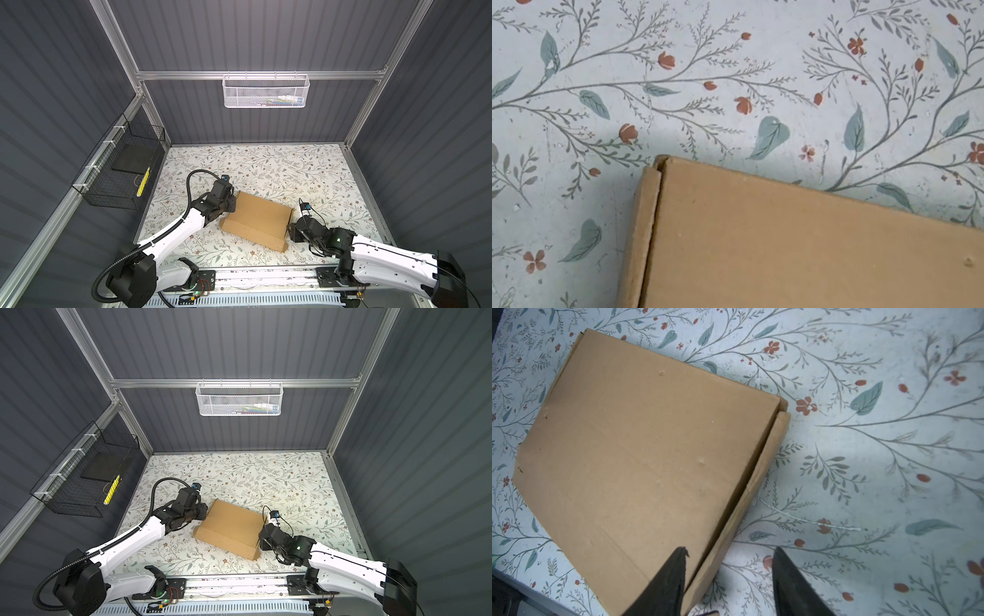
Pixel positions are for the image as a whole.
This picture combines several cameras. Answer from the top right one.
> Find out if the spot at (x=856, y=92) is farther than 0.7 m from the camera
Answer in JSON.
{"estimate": false}
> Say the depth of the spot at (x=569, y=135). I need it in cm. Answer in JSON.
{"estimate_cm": 21}
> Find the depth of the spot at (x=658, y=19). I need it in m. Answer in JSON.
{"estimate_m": 0.25}
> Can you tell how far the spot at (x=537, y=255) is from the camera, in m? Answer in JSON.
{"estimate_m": 0.18}
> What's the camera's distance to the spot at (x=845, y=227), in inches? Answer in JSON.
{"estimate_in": 8}
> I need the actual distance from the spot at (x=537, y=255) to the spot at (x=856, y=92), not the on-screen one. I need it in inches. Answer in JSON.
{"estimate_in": 9}
